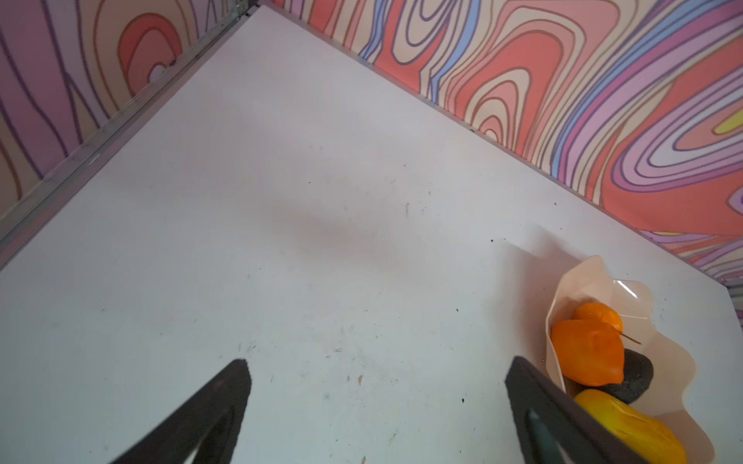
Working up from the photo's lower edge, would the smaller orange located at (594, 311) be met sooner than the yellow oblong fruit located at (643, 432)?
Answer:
no
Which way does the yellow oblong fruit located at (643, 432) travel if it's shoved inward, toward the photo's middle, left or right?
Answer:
left
